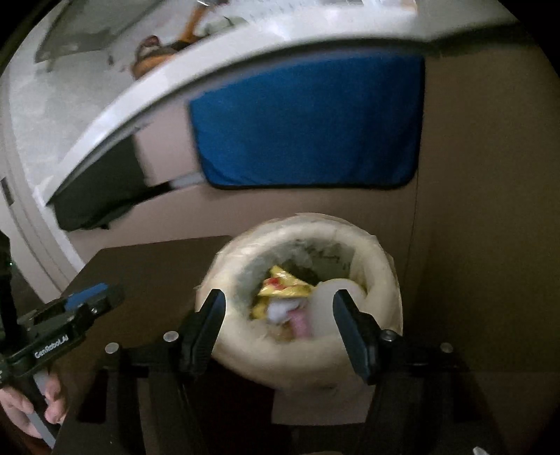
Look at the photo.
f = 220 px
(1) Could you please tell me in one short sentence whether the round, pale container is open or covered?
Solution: It is open at the top.
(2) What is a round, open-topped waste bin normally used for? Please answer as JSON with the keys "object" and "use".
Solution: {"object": "waste bin", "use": "holding rubbish until it is thrown away"}
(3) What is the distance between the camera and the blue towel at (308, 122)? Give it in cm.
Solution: 28.1 centimetres, roughly.
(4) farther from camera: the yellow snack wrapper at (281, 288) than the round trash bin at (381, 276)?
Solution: yes
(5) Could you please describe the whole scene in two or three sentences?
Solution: A round, pale container with several items inside stands on a dark surface, seen from above between the dark jaws of a gripper. A blue cloth hangs behind it against a brownish panel, and a curved, light-coloured edge runs across the top. At the lower left, part of a hand is visible beside a black device.
